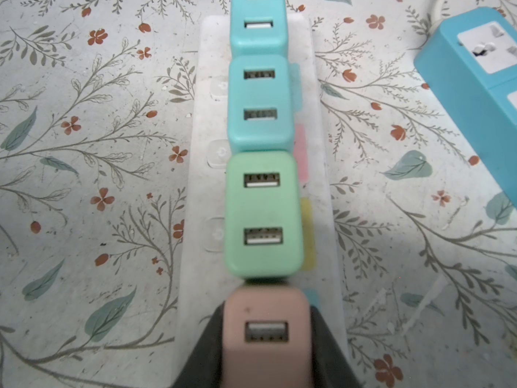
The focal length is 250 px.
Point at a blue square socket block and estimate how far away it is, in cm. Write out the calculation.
Location: (257, 15)
Opposite edges: (230, 19), (286, 18)
Size in pixels = √((286 - 230)² + (19 - 18)²) = 56 px
Actual size ≈ 2.5 cm
Depth = focal length · actual size / size in pixels = 250 · 2.5 / 56 = 11.2 cm
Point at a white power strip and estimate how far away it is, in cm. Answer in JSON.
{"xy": [206, 286], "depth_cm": 11.7}
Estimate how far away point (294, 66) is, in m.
0.158
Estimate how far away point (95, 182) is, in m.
0.166
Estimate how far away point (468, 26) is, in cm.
16.9
